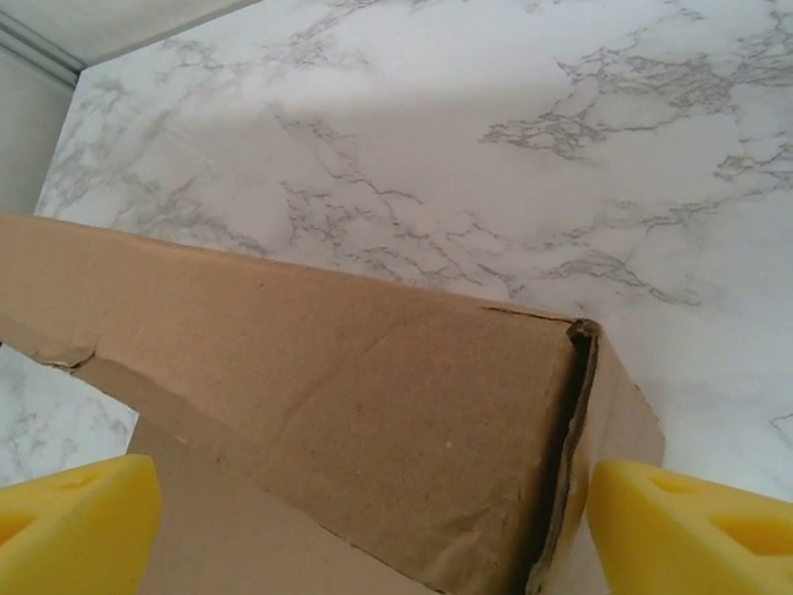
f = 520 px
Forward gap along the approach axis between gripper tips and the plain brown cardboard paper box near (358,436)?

about 1.0 centimetres

